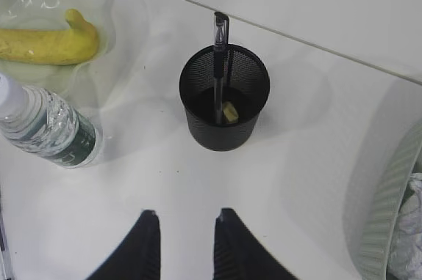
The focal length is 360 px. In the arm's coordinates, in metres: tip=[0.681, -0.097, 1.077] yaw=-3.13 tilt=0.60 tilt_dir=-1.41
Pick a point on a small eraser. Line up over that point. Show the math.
Small eraser: pixel (230, 112)
Spot straight below the gripper: (205, 209)
Error right in the image ≈ 0.029 m
Error up in the image ≈ 0.106 m
Image right, in the arm's axes = (cos(yaw), sin(yaw)) = (cos(-3.13), sin(-3.13)) = (-1.000, -0.012)
Image up, in the arm's axes = (-sin(yaw), cos(yaw)) = (0.012, -1.000)
Move = error right × image right + error up × image up = 0.029 × (-1.000, -0.012) + 0.106 × (0.012, -1.000) = (-0.028, -0.106) m
Goal = tip + move = (0.681, -0.097) + (-0.028, -0.106) = (0.653, -0.203) m
Length of the move = √((-0.028)² + (-0.106)²) = 0.110 m
Lined up before the move (within 0.02 m)? 0.110 ≥ 0.02, so no
